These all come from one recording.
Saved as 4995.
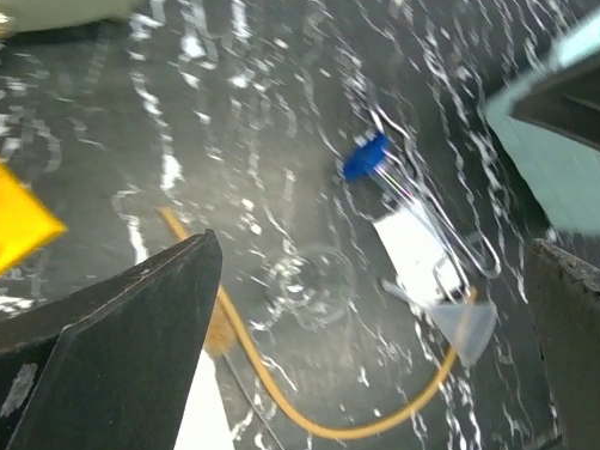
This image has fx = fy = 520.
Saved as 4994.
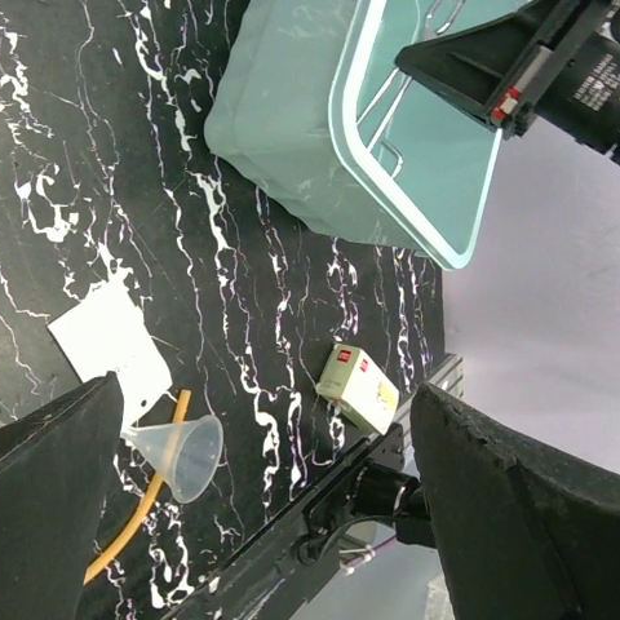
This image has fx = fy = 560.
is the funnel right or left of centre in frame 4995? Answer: right
